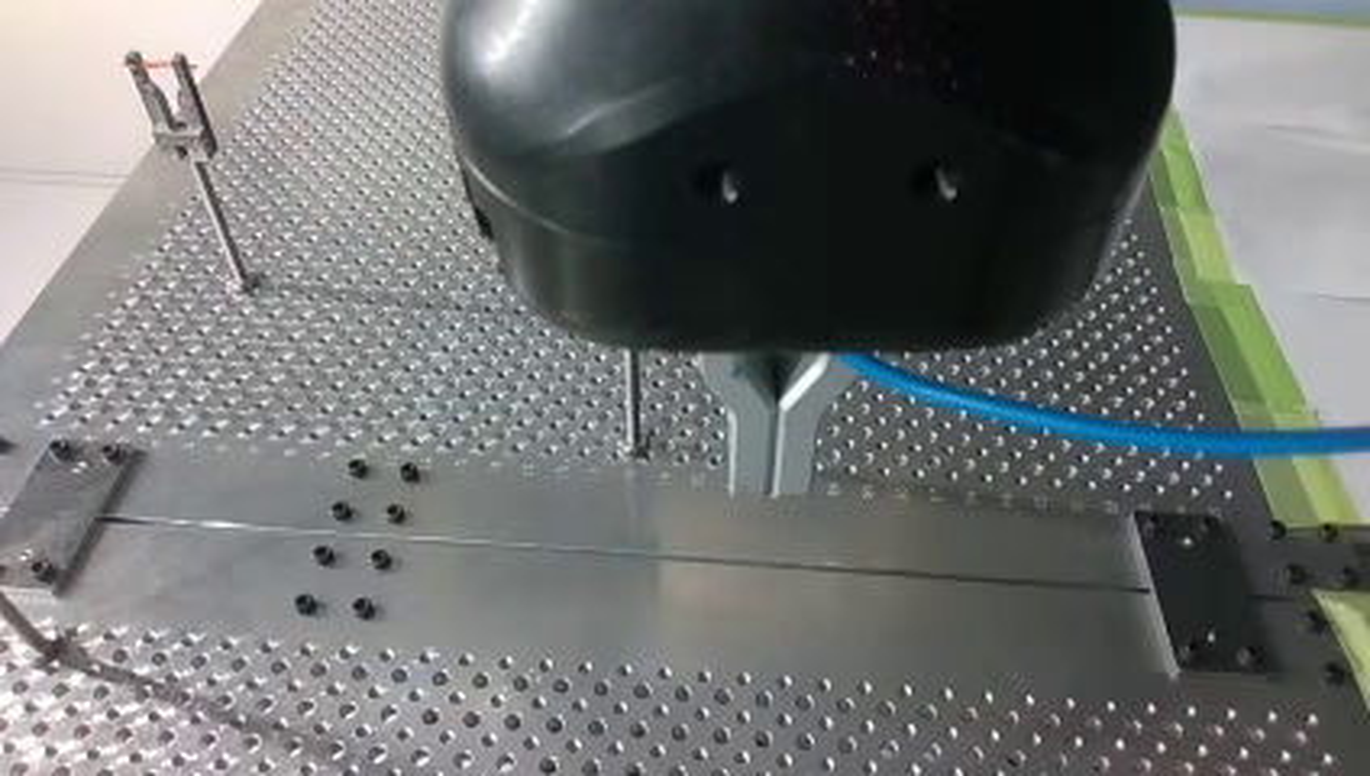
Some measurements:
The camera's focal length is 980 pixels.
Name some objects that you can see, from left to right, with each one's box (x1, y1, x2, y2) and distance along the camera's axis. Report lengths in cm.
- thin metal rod: [0, 592, 55, 656], 46.3 cm
- thin metal rod: [191, 162, 252, 291], 66.1 cm
- thin metal rod: [624, 349, 646, 456], 54.5 cm
- black metal clamp block: [1134, 514, 1280, 676], 53.1 cm

